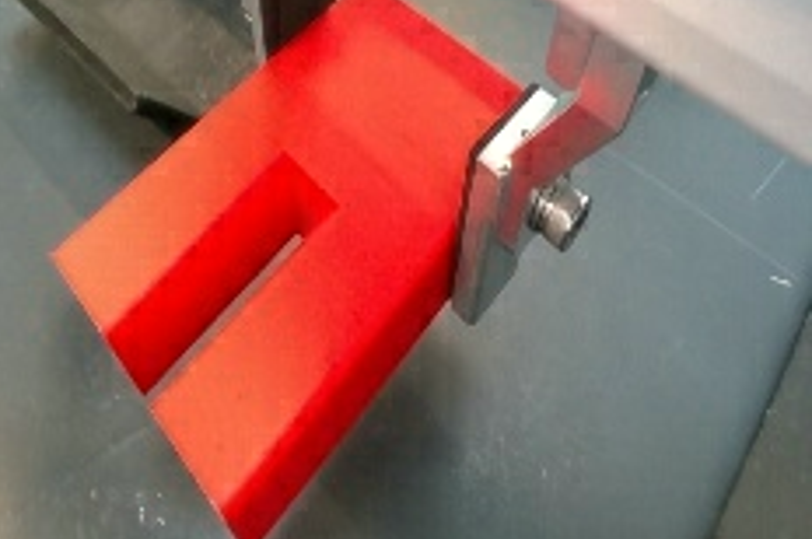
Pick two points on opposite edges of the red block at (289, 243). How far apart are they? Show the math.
True span ≈ 7.0 cm
Opposite edges: (171, 151), (413, 341)
Apparent span = √((413 - 171)² + (341 - 151)²) = 308 px
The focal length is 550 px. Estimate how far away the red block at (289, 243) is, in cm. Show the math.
Distance from the camera = focal length · true span / apparent span = 550 · 7.0 / 308 = 12.5 cm
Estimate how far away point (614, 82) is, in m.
0.092
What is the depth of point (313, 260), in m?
0.121
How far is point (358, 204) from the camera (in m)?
0.127
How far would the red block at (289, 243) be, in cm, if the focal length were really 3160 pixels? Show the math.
Distance from the camera = focal length · true span / apparent span = 3160 · 7.0 / 308 = 71.8 cm
